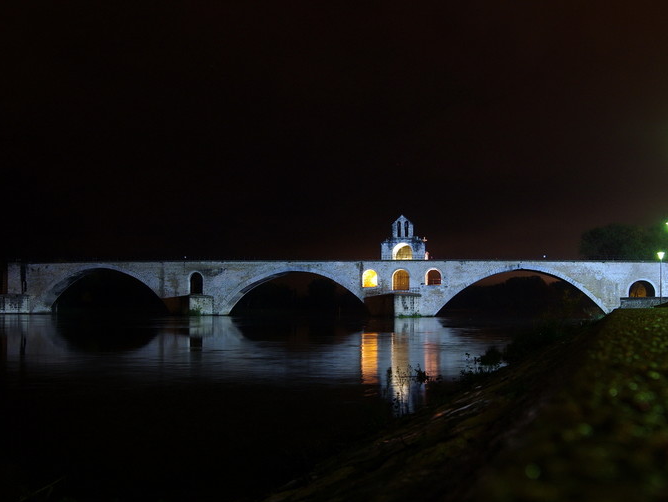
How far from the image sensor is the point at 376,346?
89.5 ft

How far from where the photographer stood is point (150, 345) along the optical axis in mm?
26940

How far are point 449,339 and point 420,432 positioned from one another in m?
27.1

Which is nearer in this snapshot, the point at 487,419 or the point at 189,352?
the point at 487,419

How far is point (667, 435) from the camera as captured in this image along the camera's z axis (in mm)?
1345

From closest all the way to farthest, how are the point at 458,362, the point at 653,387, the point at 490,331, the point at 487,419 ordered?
the point at 653,387 → the point at 487,419 → the point at 458,362 → the point at 490,331

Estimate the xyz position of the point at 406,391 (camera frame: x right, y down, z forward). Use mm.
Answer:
(1619, 3136, 13615)

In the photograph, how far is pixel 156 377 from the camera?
16.3 metres

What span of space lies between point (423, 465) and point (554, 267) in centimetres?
6280

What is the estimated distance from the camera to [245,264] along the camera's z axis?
206ft

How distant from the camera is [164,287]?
210 ft

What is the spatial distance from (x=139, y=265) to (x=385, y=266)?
26.3m

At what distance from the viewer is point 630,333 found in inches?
120

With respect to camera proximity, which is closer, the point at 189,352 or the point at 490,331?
the point at 189,352

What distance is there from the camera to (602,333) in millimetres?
3275

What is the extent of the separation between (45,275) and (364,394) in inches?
2408

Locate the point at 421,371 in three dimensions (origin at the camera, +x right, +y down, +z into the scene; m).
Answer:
(2.29, 3.15, 15.95)

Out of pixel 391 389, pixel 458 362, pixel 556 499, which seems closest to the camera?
pixel 556 499

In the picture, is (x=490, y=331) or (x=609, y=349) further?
(x=490, y=331)

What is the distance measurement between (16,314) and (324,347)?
48964mm

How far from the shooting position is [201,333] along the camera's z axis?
35751mm

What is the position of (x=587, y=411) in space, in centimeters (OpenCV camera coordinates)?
(61, 38, 148)

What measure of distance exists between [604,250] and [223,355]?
227 feet
